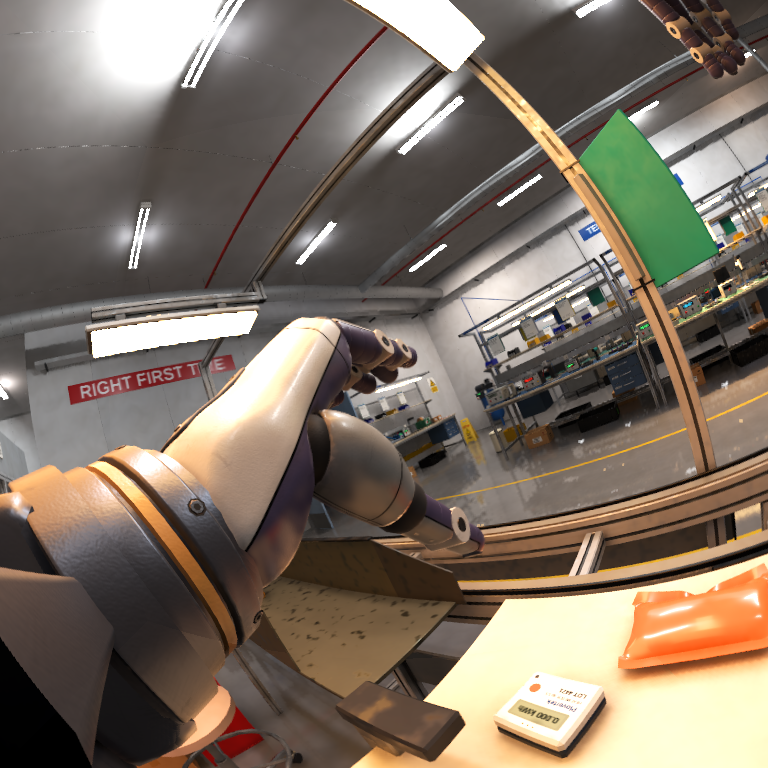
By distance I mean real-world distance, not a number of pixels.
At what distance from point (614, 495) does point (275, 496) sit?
112.11 inches

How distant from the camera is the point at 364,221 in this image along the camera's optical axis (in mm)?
5700

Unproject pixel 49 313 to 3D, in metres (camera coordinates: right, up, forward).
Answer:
(-4.355, 0.918, 3.010)

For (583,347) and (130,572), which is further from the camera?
(583,347)

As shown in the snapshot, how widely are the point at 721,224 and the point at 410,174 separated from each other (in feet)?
15.717

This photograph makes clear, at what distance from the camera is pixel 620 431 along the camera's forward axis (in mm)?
3450

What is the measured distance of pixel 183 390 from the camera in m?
5.093

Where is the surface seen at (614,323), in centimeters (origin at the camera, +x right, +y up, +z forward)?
(323.0, 84.8, 412.5)

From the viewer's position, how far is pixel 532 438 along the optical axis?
16.007 ft

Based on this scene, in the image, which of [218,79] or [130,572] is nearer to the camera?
[130,572]

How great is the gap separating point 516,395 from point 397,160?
3.826m

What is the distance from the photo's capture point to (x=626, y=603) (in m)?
0.303

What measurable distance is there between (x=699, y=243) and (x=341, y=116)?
4178 mm

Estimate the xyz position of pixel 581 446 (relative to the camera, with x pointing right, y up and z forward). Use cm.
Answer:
(240.3, -76.1, 375.2)

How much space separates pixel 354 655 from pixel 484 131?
5.920m

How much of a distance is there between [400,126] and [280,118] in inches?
63.67

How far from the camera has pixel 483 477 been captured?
4641 mm

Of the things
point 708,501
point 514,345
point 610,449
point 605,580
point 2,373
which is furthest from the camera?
point 514,345

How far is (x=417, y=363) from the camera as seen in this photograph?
30.899 feet

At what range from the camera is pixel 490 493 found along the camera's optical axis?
12.429ft

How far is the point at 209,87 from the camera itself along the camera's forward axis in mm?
2136

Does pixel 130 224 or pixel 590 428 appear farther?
pixel 590 428

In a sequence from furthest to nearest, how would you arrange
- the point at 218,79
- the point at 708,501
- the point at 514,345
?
the point at 514,345, the point at 218,79, the point at 708,501
